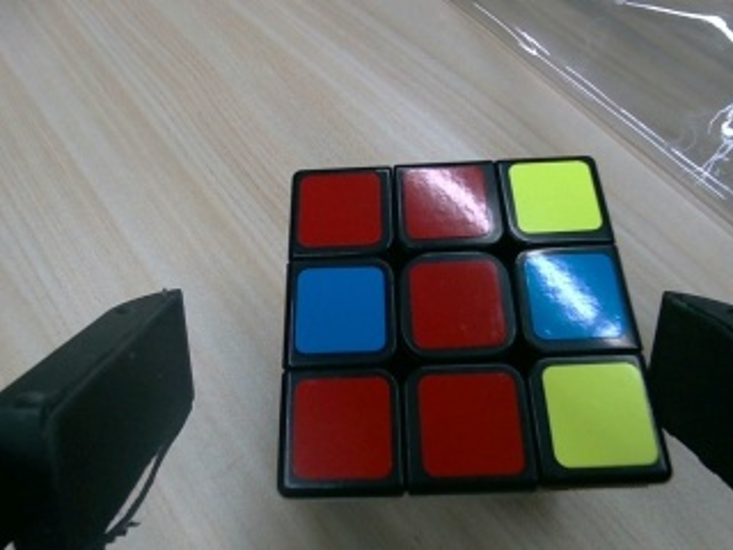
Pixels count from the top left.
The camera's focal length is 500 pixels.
[request] Judging from the image, how far is the spot at (402, 115) from the puzzle cube at (463, 328)? In centimeters, please.
[reply] 10.9 centimetres
[request] Out of the puzzle cube at (463, 328) and the spot at (269, 289), which is closer in?
[reply] the puzzle cube at (463, 328)
[request] Estimate the true distance between the spot at (321, 376) and the spot at (544, 248). In centimeters, please.
[reply] 4.2 centimetres
[request] Kindly provide the distance between the spot at (248, 436) and the spot at (308, 225). In centimeters, please.
[reply] 6.9 centimetres
[request] i need the depth for the spot at (230, 211)
In centimeters, please.
[reply] 15.7 centimetres
[request] which one is more distant the spot at (248, 436) or the spot at (308, 225)
[reply] the spot at (248, 436)
[request] If I'm looking through this camera, how far away is the spot at (402, 115)? In centimeters, please.
[reply] 16.8 centimetres
[request] How far from the camera would you say the spot at (544, 248) is? In centimeters, please.
[reply] 8.2 centimetres
